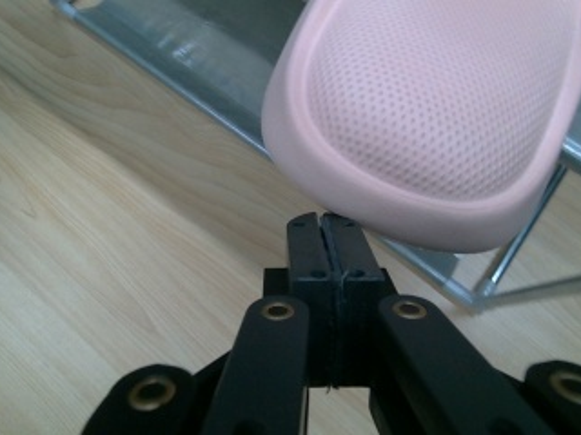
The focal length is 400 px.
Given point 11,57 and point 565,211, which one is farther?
point 11,57

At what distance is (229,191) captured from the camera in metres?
0.34

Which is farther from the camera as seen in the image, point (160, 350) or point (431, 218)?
point (160, 350)

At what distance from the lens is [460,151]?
0.10 m

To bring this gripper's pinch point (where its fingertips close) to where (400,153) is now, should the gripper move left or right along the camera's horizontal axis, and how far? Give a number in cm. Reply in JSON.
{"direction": "right", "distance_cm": 2.1}

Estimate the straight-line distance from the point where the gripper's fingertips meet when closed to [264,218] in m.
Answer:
0.22

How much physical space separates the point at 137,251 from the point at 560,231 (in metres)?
0.35

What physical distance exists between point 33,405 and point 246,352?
0.31 metres

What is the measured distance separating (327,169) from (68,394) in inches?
11.30

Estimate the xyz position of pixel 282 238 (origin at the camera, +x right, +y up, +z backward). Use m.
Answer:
(-0.007, -0.017, -0.325)

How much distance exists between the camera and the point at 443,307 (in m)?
0.31

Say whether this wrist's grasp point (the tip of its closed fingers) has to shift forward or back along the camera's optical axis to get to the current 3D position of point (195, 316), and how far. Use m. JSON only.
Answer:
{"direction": "forward", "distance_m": 0.193}

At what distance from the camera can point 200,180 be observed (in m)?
0.34

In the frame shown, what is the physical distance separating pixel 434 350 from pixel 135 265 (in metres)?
0.29

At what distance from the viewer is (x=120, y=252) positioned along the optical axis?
1.047 ft

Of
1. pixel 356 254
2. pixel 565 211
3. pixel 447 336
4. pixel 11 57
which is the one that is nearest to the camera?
pixel 447 336

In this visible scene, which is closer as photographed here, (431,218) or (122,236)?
(431,218)

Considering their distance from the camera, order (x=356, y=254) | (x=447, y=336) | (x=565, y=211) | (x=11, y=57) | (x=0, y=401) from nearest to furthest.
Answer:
(x=447, y=336), (x=356, y=254), (x=0, y=401), (x=565, y=211), (x=11, y=57)

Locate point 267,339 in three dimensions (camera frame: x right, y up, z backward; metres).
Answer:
(-0.004, -0.020, -0.064)

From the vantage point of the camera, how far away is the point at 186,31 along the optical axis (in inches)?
15.13

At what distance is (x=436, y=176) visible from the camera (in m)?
0.10

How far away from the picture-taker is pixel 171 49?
37.7 centimetres

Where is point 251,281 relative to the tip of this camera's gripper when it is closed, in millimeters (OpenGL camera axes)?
(-39, -45, -201)

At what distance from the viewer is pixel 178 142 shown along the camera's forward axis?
35.0 centimetres

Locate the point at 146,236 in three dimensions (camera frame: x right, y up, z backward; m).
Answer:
(-0.119, -0.016, -0.323)

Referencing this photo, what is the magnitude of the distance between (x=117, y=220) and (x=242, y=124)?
0.14m

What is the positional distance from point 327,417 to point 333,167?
9.41 inches
